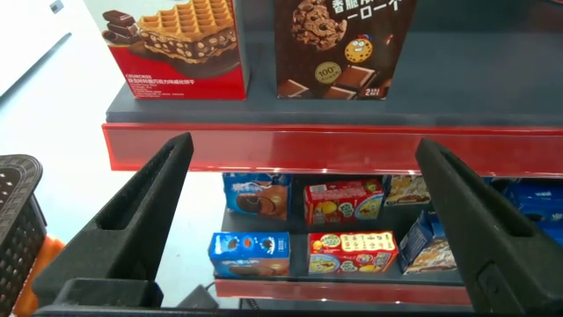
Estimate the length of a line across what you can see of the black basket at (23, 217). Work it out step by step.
Physical size: about 12.9 cm
Edges: (23, 154), (23, 285)
Size in the image = 285 - 154 = 131 px
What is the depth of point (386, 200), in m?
0.605
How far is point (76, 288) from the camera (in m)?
0.062
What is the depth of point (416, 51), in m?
0.284
